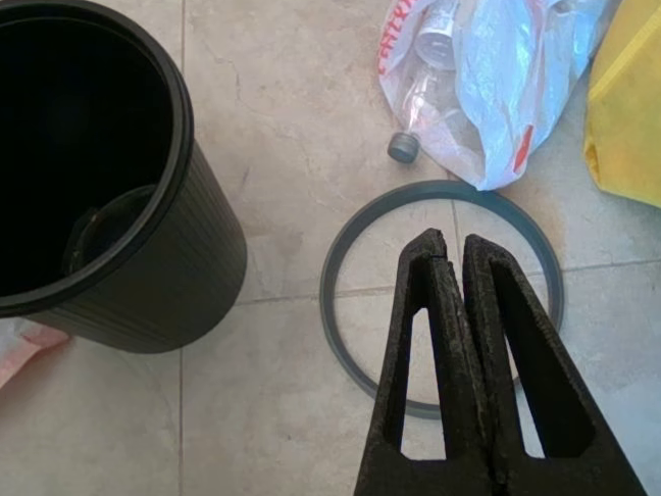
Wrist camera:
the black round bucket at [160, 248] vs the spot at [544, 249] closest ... the black round bucket at [160, 248]
